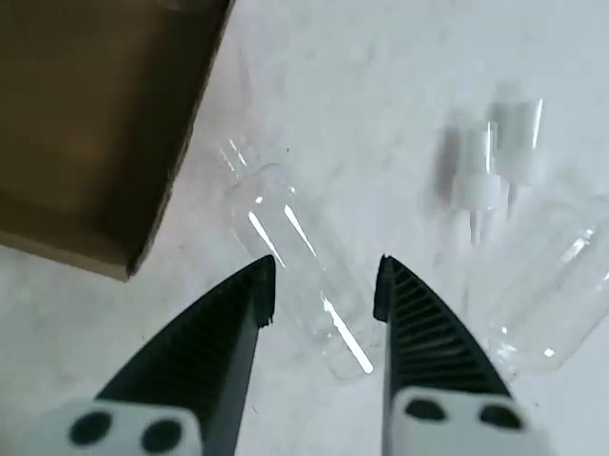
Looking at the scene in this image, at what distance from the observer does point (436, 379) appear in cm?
8.8

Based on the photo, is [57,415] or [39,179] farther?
[39,179]

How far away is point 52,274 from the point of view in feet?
0.60

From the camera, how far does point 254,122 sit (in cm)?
20.0

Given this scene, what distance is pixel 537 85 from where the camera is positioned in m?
0.23

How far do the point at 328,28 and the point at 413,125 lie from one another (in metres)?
0.06

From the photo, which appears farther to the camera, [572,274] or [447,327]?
[572,274]

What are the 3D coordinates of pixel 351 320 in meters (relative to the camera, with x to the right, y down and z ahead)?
(0.019, 0.047, 0.217)

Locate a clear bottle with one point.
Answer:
[294, 252]

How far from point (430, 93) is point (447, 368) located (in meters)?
0.16

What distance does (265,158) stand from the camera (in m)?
0.20

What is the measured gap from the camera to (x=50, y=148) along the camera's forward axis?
0.588 feet

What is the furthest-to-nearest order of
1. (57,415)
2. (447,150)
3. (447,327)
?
(447,150), (447,327), (57,415)

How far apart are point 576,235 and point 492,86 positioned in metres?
0.10

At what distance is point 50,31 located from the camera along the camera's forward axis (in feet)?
0.58

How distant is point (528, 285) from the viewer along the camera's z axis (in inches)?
9.26

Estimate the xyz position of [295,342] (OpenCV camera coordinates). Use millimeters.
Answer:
(-9, 56, 211)

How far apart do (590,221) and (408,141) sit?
116mm
